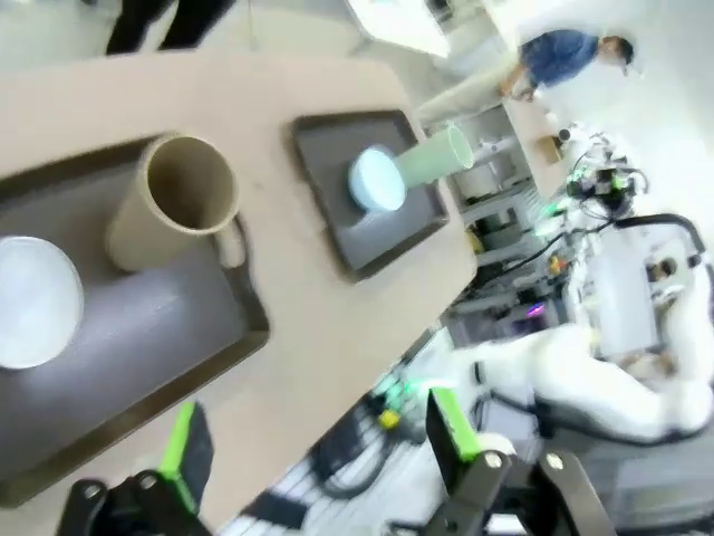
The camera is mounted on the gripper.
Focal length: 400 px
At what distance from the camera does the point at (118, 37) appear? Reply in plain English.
The point at (118, 37) appears at a camera distance of 1.020 metres.
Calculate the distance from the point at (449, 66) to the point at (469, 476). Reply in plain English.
The point at (469, 476) lies at a distance from the point at (449, 66) of about 4.205 metres.
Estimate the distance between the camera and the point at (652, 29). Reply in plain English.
The picture puts the point at (652, 29) at a depth of 3.099 metres.
